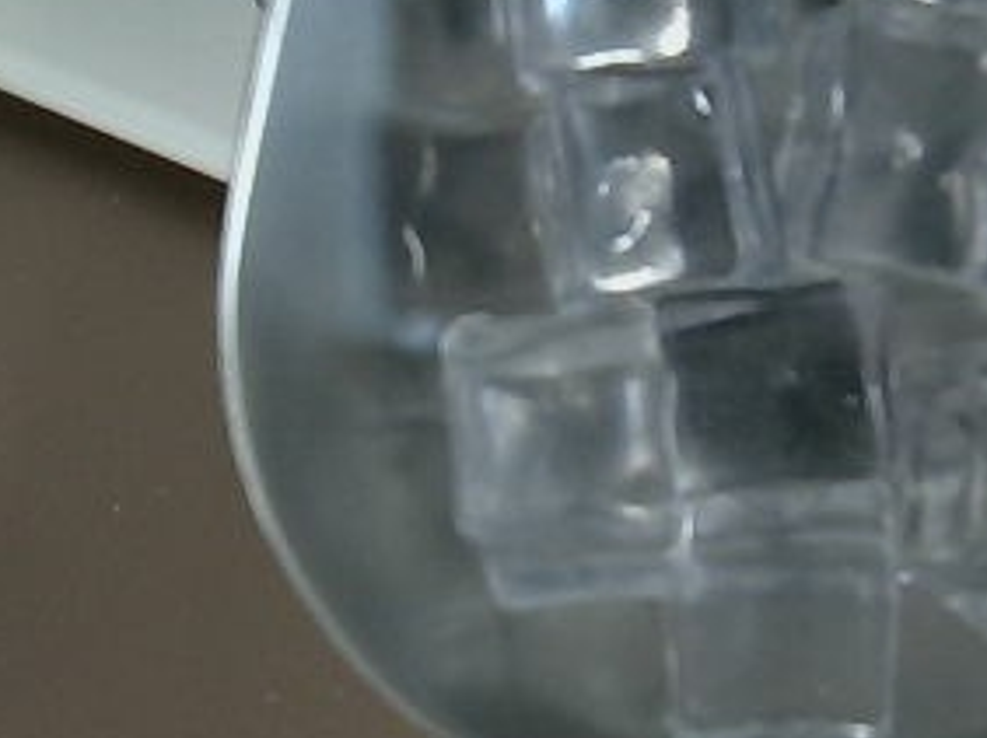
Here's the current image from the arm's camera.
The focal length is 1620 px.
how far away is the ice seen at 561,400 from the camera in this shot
13 centimetres
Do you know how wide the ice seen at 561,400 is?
2 centimetres
